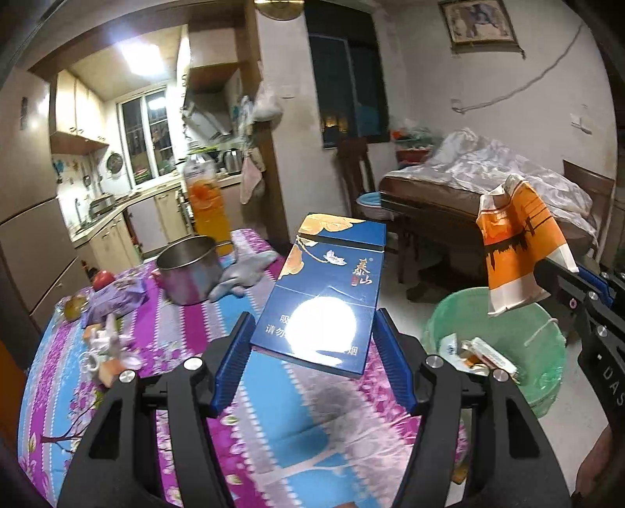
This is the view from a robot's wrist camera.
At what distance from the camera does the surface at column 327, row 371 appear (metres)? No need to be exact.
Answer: approx. 0.11 m
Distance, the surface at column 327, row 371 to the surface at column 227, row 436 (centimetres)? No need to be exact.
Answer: approx. 20 cm
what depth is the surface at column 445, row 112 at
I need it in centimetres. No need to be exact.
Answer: approx. 148 cm
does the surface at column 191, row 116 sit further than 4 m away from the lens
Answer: no
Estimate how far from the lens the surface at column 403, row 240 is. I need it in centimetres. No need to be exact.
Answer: approx. 141 cm
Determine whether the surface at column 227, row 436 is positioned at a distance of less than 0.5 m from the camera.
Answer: yes
